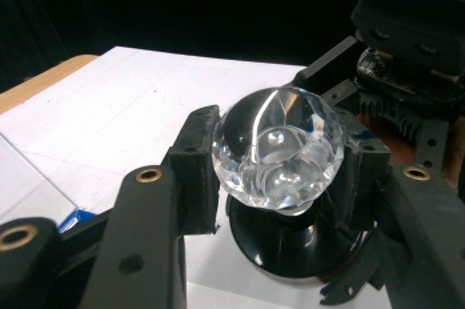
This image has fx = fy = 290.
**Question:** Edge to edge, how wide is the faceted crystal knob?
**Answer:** 41 millimetres

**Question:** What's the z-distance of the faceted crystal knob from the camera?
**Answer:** 88 millimetres

